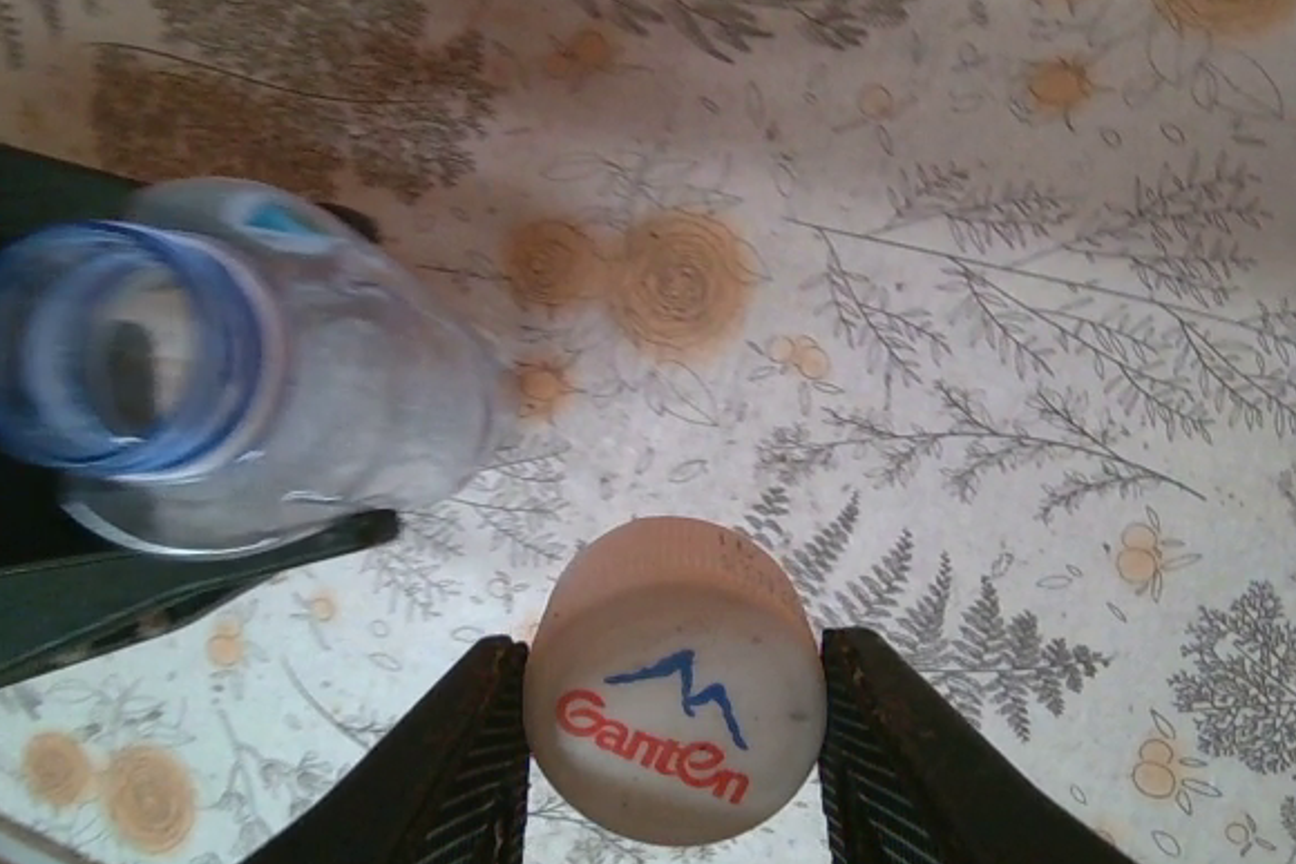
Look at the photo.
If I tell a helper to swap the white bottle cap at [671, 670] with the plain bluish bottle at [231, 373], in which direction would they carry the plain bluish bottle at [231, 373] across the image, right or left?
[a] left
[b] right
[b] right
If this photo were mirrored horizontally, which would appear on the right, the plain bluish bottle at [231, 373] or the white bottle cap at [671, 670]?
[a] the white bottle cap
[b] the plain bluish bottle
[b] the plain bluish bottle
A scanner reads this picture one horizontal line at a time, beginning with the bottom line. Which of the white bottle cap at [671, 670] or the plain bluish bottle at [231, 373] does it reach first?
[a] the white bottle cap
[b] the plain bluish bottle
[a] the white bottle cap
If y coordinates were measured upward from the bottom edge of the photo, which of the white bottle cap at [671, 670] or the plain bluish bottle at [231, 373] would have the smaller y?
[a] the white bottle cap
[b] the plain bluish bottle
[a] the white bottle cap
